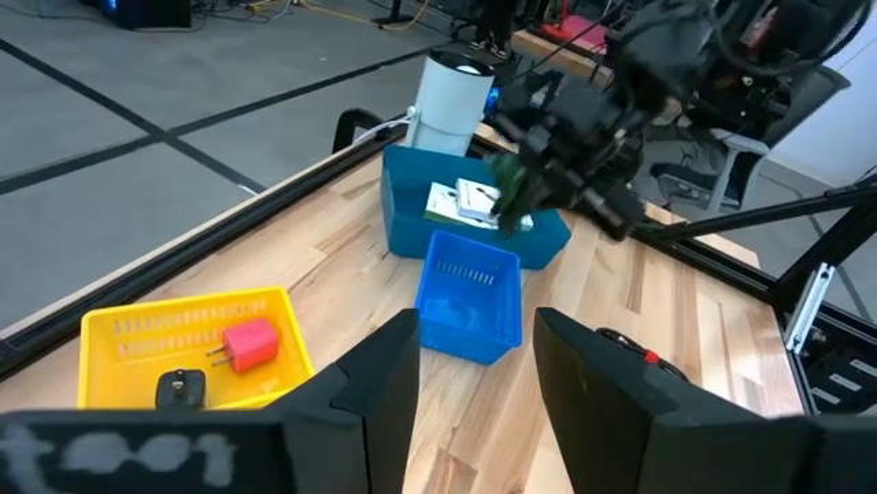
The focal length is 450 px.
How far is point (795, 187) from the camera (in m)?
4.26
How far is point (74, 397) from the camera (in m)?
0.34
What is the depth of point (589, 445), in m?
0.08
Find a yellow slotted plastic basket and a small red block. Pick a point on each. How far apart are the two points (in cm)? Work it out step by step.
Yellow slotted plastic basket: at (151, 338), depth: about 37.3 cm
Small red block: at (251, 342), depth: about 38.6 cm
Offset across the image: about 8.0 cm
Depth offset = 38.6 - 37.3 = 1.3 cm
Total distance = sqrt(offset across the image^2 + depth offset^2) = sqrt(8.0^2 + 1.3^2) = 8.1 cm
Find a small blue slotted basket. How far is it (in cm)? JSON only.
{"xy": [470, 280], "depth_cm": 58.6}
